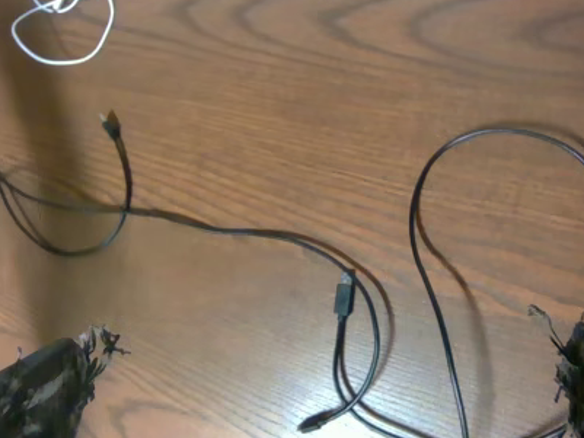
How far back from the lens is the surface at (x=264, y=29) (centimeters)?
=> It's about 51.7 centimeters away.
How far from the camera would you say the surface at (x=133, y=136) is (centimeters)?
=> Roughly 57.2 centimeters.
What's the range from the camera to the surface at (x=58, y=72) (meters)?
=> I'd estimate 0.642 meters.
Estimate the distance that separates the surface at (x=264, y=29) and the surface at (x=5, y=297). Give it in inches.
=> Approximately 18.5 inches.
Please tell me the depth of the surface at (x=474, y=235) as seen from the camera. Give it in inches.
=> Roughly 15.8 inches.
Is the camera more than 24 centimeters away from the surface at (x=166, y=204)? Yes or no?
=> yes
